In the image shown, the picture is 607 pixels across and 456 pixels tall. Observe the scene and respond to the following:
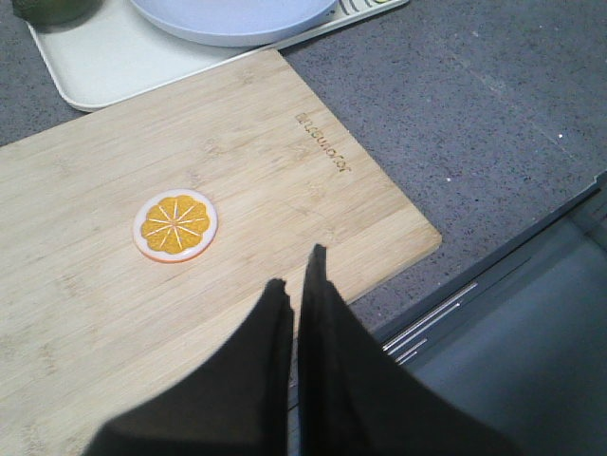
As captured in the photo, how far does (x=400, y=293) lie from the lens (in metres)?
0.32

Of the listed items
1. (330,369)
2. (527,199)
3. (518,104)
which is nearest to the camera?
(330,369)

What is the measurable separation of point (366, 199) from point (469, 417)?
283mm

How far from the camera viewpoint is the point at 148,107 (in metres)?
0.39

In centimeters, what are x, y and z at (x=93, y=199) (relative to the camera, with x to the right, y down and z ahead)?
(-15.1, -0.5, 33.5)

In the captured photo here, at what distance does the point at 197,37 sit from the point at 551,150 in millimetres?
324

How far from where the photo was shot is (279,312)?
0.10 meters

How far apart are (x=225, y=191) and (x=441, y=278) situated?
16.8 centimetres

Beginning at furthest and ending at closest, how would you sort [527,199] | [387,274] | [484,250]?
1. [527,199]
2. [484,250]
3. [387,274]

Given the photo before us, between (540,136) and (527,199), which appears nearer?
(527,199)

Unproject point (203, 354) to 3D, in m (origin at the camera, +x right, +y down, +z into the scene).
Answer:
(-0.061, 0.089, 0.281)

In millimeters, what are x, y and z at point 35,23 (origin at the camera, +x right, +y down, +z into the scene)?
(-247, -169, 432)

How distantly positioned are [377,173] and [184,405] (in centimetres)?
30.8

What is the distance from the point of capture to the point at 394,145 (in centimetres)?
39.1

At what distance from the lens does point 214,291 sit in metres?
0.30

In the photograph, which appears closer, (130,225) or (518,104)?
(130,225)

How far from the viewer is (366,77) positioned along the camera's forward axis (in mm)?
436

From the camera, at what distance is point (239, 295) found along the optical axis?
30.3 cm

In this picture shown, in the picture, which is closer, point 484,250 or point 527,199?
point 484,250

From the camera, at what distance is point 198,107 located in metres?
0.39

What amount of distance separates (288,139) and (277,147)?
13 mm

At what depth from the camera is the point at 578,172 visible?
1.254 ft

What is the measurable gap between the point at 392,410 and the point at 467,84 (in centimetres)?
42.0
